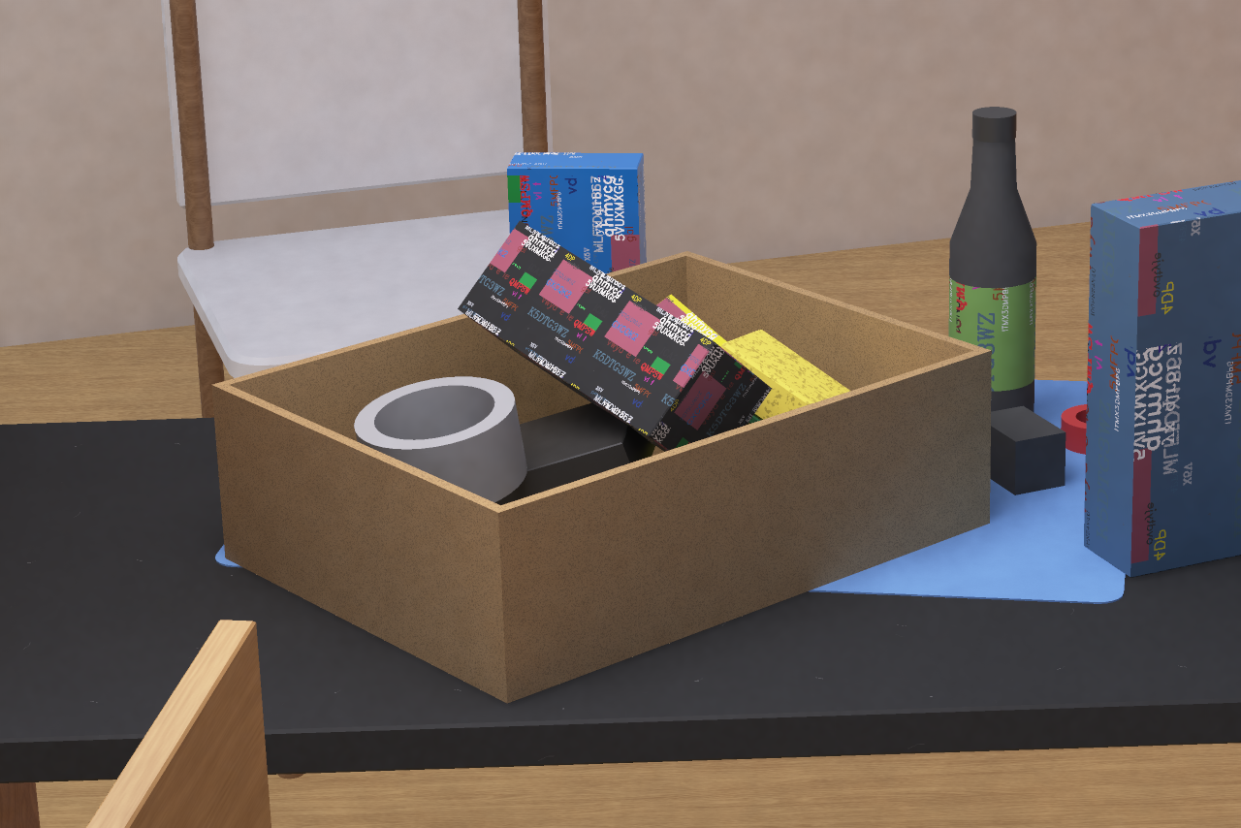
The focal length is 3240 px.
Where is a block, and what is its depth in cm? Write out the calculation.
Pixel: (1026, 451)
Opposite edges: (991, 450), (1065, 450)
Apparent span = 1065 - 991 = 74 px
Real span ≈ 4.9 cm
Distance from the camera = focal length · real span / apparent span = 3240 · 4.9 / 74 = 214.5 cm
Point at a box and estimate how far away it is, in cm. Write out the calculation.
Pixel: (611, 343)
Opposite edges: (583, 396), (647, 300)
Apparent span = √((647 - 583)² + (396 - 300)²) = 115 px
Real span ≈ 7.2 cm
Distance from the camera = focal length · real span / apparent span = 3240 · 7.2 / 115 = 202.9 cm
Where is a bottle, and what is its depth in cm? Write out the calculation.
Pixel: (996, 264)
Opposite edges: (992, 107), (992, 410)
Apparent span = 410 - 107 = 303 px
Real span ≈ 21.1 cm
Distance from the camera = focal length · real span / apparent span = 3240 · 21.1 / 303 = 225.6 cm
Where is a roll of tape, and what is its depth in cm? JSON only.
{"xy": [451, 432], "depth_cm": 206.1}
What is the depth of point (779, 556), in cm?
200.8
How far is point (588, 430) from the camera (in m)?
2.057
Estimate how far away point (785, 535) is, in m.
2.007
